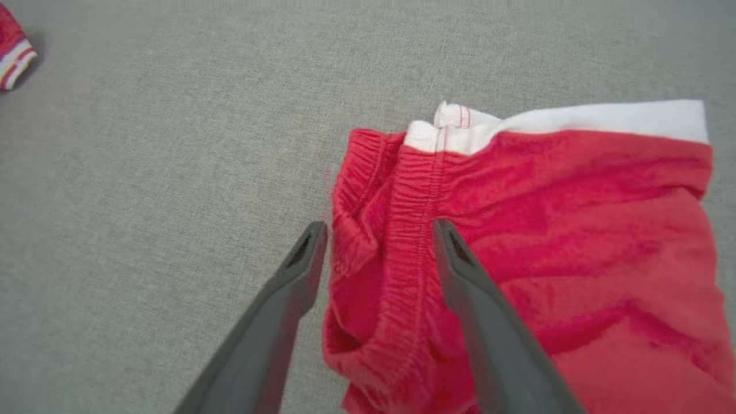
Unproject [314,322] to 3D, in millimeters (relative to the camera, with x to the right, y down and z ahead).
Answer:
(-27, 60, 146)

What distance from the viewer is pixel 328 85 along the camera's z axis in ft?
0.63

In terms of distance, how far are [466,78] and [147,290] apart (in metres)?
0.23

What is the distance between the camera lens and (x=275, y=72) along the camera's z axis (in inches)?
7.84

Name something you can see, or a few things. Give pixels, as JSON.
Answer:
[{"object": "folded garment", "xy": [545, 230]}]

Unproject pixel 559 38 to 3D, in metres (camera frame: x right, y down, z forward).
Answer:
(0.138, -0.121, 0.198)

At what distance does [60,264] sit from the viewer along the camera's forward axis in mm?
171

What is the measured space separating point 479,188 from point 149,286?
7.58 inches

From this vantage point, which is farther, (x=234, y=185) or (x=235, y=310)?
(x=234, y=185)

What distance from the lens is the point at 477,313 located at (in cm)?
7.3

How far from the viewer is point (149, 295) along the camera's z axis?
6.27 inches

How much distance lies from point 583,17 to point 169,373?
36.2 centimetres

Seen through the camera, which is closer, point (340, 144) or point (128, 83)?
point (340, 144)

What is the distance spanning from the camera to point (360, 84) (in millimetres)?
190

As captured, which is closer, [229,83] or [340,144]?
[340,144]

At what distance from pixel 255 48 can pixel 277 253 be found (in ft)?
0.52

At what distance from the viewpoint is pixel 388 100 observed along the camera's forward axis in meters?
0.18

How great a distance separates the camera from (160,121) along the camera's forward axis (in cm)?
19.4
